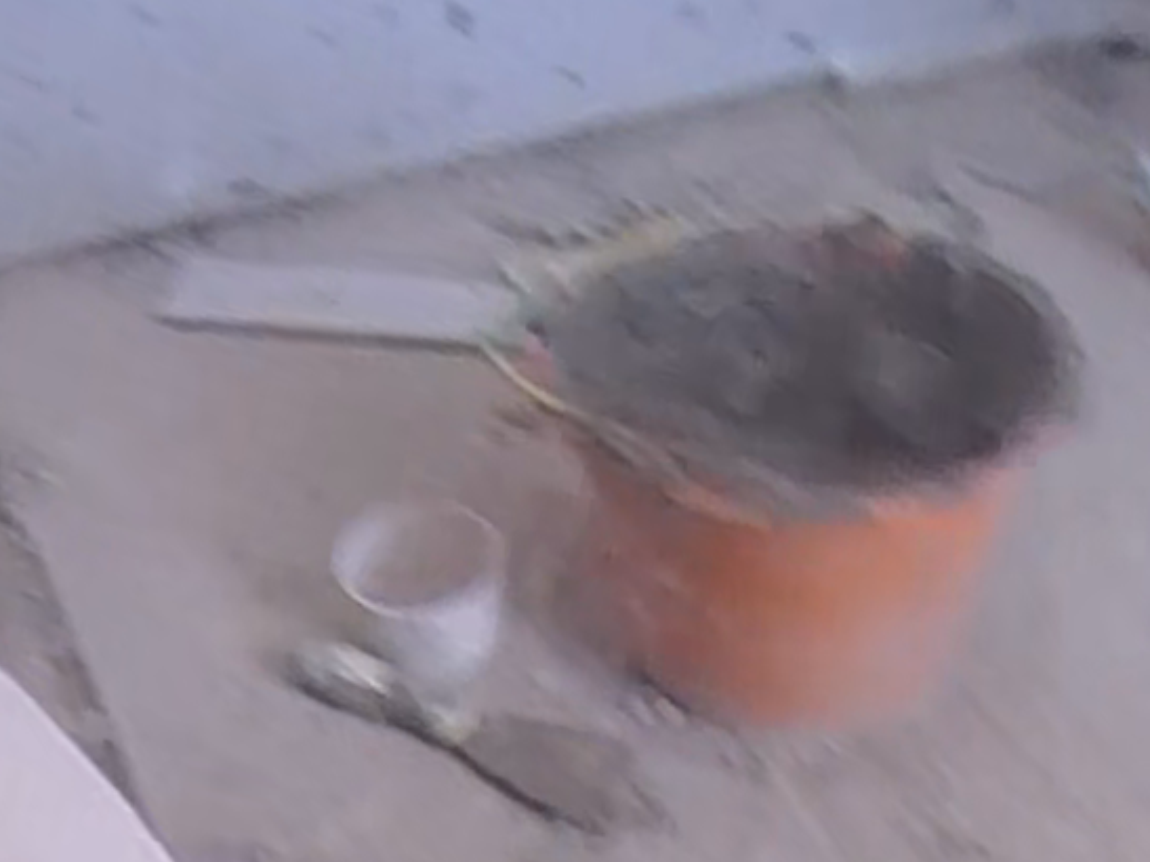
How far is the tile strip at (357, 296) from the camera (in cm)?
114.6
